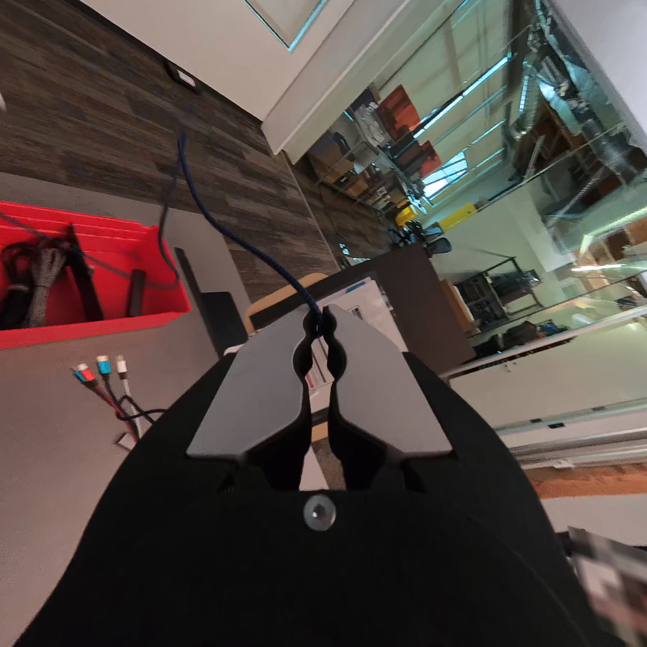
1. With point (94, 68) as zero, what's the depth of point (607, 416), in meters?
1.31
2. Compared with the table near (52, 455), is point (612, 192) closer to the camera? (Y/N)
N
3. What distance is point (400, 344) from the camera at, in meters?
0.54
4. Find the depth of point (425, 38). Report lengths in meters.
3.19
